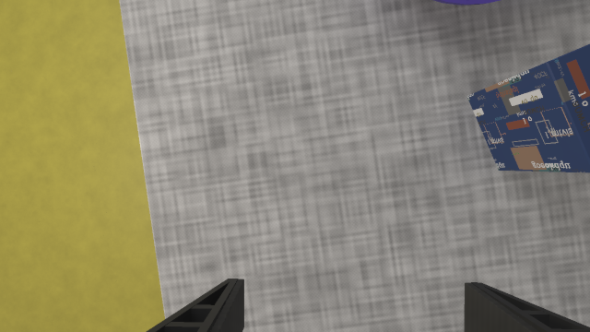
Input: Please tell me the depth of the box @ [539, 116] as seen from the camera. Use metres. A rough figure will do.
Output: 0.21 m
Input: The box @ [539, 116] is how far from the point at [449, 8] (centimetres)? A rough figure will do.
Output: 13 cm
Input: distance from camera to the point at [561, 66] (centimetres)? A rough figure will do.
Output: 19 cm
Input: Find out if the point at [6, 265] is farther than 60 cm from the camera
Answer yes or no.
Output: yes
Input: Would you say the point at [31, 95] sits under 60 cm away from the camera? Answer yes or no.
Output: no
